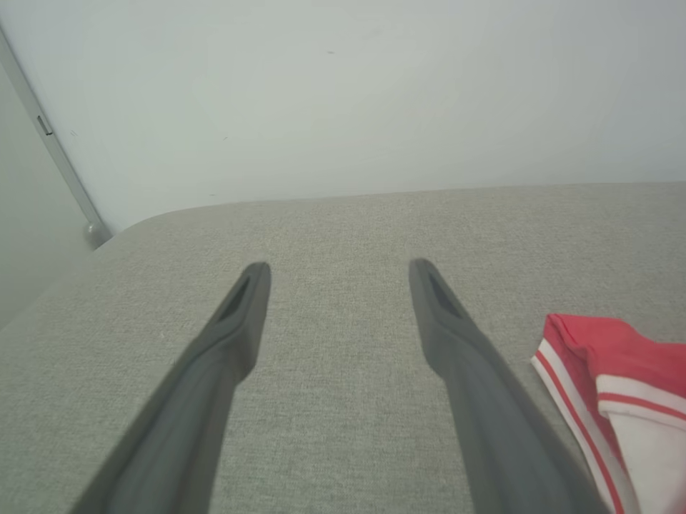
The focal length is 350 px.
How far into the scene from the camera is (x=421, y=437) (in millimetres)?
188

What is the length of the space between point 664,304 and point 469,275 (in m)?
0.135

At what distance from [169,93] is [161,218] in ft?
0.835

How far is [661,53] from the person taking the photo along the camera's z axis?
1.498 ft

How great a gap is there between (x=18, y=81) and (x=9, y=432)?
0.666 m

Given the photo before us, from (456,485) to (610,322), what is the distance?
12.4 centimetres

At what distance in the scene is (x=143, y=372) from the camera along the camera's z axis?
9.86 inches

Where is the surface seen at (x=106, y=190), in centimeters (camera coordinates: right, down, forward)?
(-49.9, -14.2, 74.7)

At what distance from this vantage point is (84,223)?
0.759 meters

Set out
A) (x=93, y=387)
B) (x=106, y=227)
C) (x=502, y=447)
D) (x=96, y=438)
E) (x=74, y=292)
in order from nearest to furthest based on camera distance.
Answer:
(x=502, y=447), (x=96, y=438), (x=93, y=387), (x=74, y=292), (x=106, y=227)

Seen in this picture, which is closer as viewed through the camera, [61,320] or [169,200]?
[61,320]

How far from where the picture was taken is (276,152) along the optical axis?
25.05 inches

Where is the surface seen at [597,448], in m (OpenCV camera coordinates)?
(0.127, 0.096, 0.168)

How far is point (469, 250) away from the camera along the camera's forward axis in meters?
0.311

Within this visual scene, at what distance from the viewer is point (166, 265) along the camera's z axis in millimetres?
366

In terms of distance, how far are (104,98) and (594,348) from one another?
2.580 feet

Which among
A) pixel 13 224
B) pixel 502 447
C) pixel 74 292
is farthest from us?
pixel 13 224

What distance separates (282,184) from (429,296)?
0.619 metres

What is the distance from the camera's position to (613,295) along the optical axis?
243mm

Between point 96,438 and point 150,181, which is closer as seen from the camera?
point 96,438

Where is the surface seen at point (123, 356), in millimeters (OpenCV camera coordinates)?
(-163, 74, 266)

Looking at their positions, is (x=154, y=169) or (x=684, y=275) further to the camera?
(x=154, y=169)

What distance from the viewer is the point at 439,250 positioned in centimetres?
31.7
